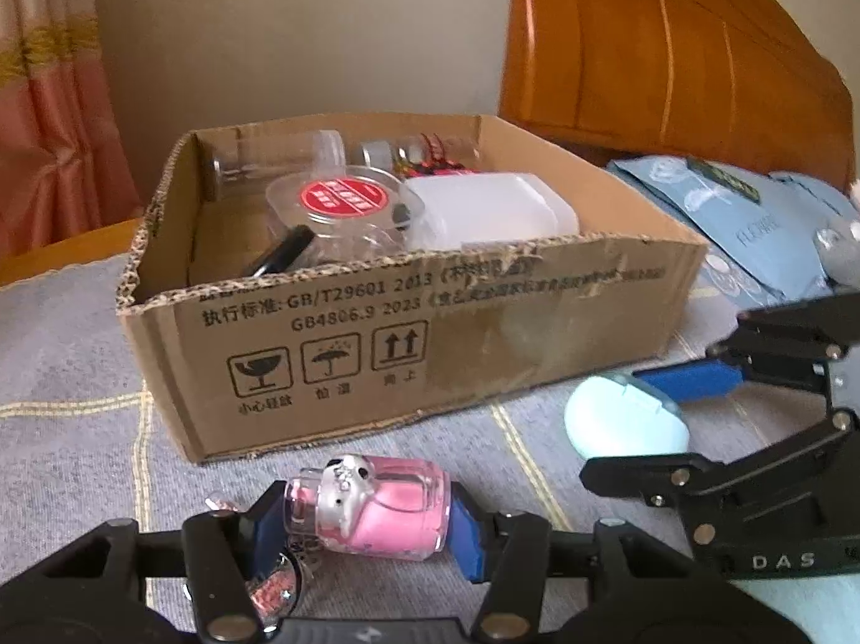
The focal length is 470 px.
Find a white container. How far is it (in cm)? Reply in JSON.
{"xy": [489, 206], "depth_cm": 22.1}
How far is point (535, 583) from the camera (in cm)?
7.0
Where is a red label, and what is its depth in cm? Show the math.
Pixel: (344, 195)
Edges: (299, 197), (388, 197)
Apparent span = 388 − 299 = 89 px
Actual span ≈ 4.4 cm
Distance = focal length × actual span ÷ apparent span = 470 × 4.4 ÷ 89 = 23.2 cm
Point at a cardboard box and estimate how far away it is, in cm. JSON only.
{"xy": [334, 350], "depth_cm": 15.3}
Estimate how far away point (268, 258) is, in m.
0.139
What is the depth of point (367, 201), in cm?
21.7
